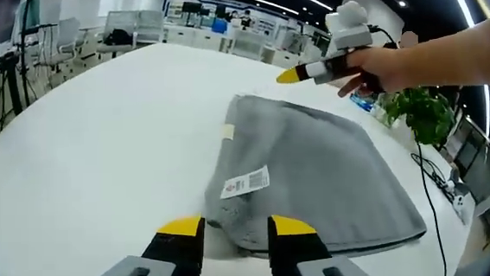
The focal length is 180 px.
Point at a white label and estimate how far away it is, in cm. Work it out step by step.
Pixel: (245, 182)
Edges: (221, 193), (269, 174)
Size in pixels = sqrt((269 - 221)**2 + (193 - 174)**2) = 52 px
Physical size ~ 5.2 cm
Depth = focal length * physical size / size in pixels = 180 * 5.2 / 52 = 18.0 cm
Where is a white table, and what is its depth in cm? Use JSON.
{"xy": [103, 149], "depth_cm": 17.8}
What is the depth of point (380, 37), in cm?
214.0
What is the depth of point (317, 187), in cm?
23.0
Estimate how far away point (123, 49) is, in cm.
167.7
